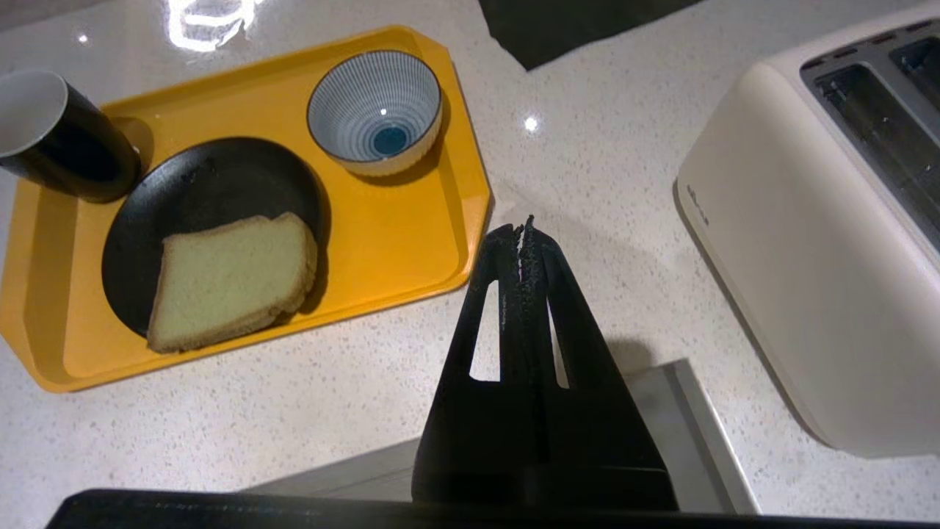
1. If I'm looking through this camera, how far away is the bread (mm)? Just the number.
383
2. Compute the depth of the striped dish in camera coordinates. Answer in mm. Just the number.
437
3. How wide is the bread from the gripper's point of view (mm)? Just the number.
133
